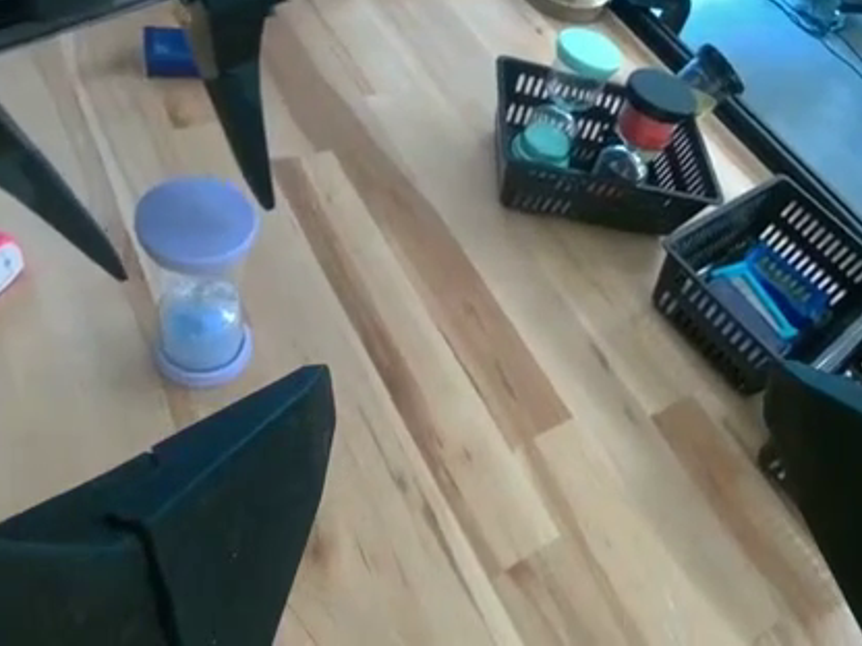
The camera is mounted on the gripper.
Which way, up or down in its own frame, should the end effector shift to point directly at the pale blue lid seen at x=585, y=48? up
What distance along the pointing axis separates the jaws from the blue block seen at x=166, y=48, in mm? 362 mm
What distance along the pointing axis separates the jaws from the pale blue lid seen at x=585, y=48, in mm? 357 mm
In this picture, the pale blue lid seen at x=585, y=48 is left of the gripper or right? right
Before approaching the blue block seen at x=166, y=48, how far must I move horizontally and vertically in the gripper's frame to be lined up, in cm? left 23.0 cm; up 3.9 cm
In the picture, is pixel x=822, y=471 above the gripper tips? no
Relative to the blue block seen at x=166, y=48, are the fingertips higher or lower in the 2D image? lower
